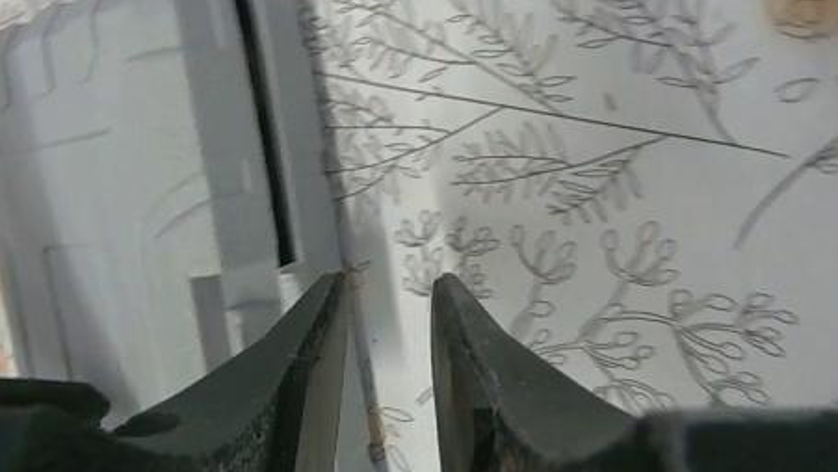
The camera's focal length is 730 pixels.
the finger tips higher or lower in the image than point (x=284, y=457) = higher
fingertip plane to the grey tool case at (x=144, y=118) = 5.2 centimeters
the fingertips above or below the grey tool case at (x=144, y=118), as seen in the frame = below
